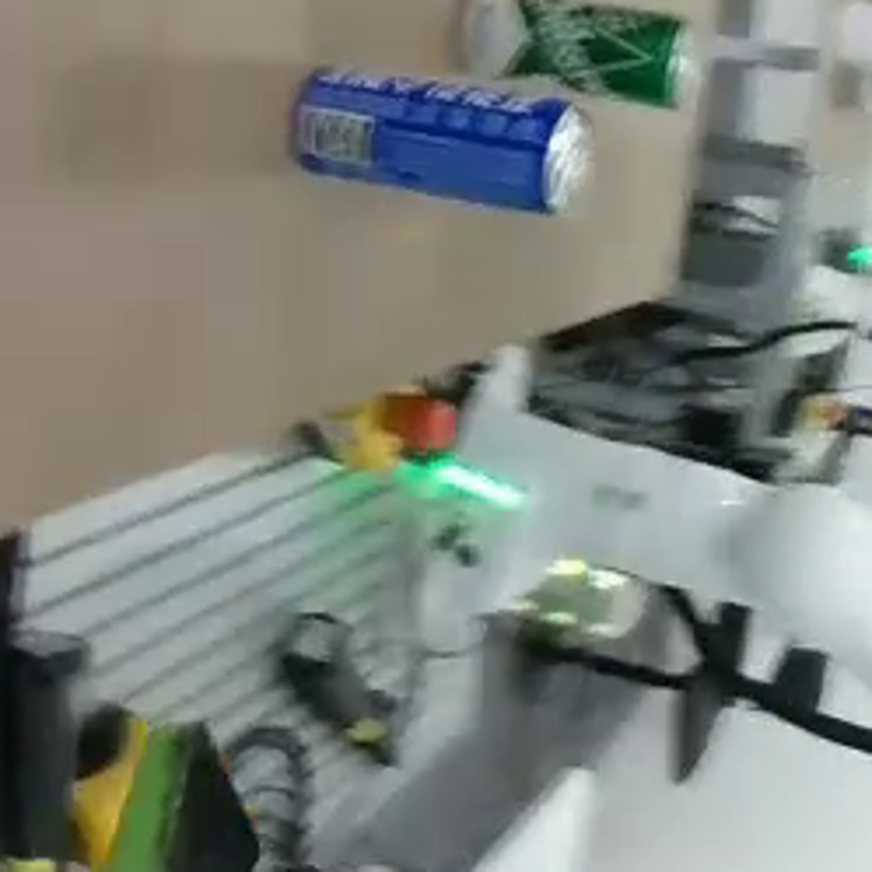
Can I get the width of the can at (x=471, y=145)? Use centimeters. around 5.2 centimetres
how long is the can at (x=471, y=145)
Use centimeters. around 13.6 centimetres
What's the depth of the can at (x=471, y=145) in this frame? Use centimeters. around 54.2 centimetres
